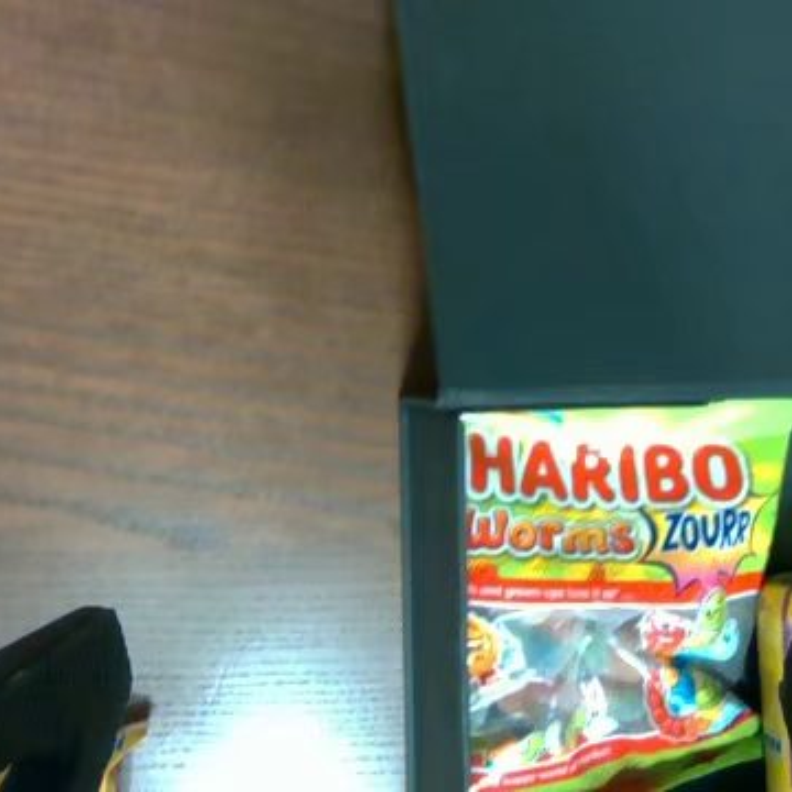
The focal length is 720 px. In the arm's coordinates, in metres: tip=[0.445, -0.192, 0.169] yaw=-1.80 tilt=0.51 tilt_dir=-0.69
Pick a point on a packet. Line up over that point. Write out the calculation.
Packet: at (623, 496)
Going straight down, the gripper lands at: (332, 485)
Gap right in the image ≈ 0.105 m
Gap up in the image ≈ -0.003 m
Image right, in the arm's axes = (cos(yaw), sin(yaw)) = (cos(-1.80), sin(-1.80)) = (-0.227, -0.974)
Image up, in the arm's axes = (-sin(yaw), cos(yaw)) = (0.974, -0.227)
Move = gap right × image right + gap up × image up = 0.105 × (-0.227, -0.974) + (-0.003) × (0.974, -0.227) = (-0.027, -0.102) m
Target = tip + move = (0.445, -0.192) + (-0.027, -0.102) = (0.418, -0.294) m
Distance to move = √((-0.027)² + (-0.102)²) = 0.106 m
Lined up before the move (within 0.02 m)? 0.106 ≥ 0.02, so no
